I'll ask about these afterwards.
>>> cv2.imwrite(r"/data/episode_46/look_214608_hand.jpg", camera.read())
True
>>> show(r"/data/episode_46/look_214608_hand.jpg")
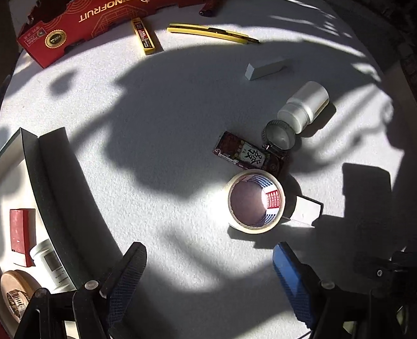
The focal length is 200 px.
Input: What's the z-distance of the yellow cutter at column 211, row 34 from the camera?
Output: 21.5 cm
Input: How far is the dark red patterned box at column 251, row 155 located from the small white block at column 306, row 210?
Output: 8.0 cm
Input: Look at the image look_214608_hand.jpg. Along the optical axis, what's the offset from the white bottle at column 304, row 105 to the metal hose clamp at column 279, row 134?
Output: 2.5 cm
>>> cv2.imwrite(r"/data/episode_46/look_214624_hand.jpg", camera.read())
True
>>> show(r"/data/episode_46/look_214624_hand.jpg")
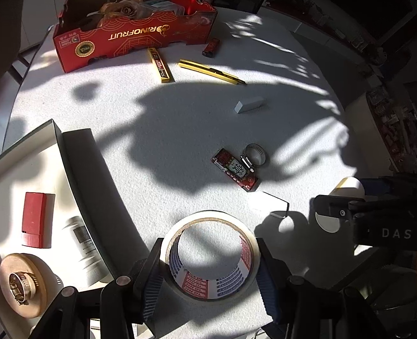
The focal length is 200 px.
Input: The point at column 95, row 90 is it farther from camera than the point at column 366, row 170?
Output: no
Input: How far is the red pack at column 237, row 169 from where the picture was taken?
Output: 25.3 cm
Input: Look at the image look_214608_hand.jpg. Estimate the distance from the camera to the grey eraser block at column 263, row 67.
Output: 19.0 cm
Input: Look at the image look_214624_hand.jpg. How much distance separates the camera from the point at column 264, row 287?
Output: 7.5 cm
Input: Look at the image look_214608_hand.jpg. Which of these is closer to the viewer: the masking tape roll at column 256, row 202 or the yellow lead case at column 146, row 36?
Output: the masking tape roll
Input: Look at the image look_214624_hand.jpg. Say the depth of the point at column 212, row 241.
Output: 22.2 cm
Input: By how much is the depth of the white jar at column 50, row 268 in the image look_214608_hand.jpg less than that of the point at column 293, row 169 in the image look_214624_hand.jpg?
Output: 18.5 cm
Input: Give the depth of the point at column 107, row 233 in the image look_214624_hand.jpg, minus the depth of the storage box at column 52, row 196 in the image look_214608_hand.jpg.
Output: 3.5 cm
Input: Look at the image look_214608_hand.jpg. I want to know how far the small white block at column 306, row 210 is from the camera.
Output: 17.7 cm
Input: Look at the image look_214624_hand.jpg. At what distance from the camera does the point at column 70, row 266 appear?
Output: 16.1 cm
